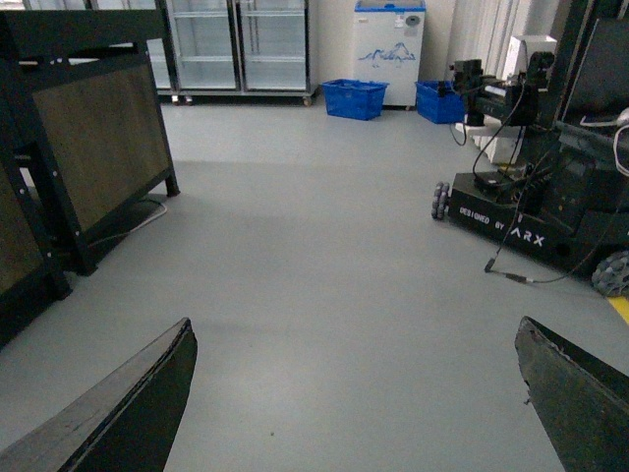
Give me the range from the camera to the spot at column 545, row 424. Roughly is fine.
Its depth is about 9 cm.
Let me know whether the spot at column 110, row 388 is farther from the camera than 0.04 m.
Yep
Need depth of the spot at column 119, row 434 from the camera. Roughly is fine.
7 cm.
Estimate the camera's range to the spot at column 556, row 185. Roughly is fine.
Looks like 112 cm.
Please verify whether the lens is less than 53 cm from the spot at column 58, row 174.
Nope
